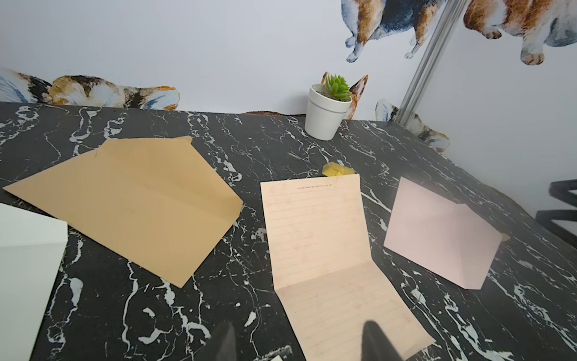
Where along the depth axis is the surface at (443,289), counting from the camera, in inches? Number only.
13.7
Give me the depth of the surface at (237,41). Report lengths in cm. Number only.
54.5
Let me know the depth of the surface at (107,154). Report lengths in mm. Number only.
387
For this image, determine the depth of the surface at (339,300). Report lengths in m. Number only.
0.299
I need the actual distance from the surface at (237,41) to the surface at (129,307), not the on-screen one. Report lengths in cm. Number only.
45.9
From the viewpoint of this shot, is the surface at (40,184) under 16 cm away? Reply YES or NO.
NO.
